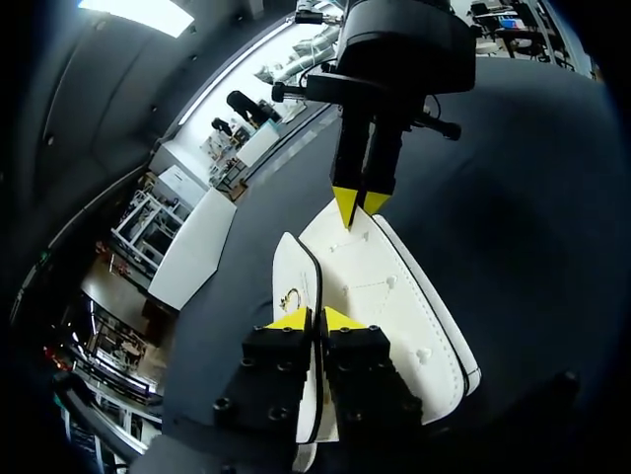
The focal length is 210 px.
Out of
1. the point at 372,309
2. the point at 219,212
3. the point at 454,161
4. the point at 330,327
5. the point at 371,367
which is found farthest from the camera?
the point at 219,212

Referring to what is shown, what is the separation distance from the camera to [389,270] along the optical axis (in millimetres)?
122

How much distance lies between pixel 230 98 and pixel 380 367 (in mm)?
4835

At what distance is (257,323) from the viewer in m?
0.277

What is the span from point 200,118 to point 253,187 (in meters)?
5.252

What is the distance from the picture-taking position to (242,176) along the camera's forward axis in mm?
5070

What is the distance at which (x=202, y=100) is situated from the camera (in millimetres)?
4016

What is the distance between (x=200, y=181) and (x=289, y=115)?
3.966 meters

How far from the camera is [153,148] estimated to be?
3741 mm

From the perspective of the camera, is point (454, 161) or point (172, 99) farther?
point (172, 99)

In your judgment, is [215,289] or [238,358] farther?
[215,289]

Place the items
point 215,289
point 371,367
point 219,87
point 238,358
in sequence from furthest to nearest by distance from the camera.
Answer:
point 219,87
point 215,289
point 238,358
point 371,367

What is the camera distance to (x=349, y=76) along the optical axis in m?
0.110

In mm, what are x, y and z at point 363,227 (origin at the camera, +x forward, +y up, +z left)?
(162, 6, -38)

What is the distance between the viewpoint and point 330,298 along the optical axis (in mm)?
156

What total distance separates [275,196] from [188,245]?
11.18 inches

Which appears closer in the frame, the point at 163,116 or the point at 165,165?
the point at 163,116

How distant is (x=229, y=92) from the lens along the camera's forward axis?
4067 millimetres

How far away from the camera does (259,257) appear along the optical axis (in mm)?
400

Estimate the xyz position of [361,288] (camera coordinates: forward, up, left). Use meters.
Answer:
(0.136, -0.036, -0.031)

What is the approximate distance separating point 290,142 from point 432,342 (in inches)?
47.35

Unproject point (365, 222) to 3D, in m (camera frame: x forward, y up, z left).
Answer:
(0.161, 0.010, -0.039)

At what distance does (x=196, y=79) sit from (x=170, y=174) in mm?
2429
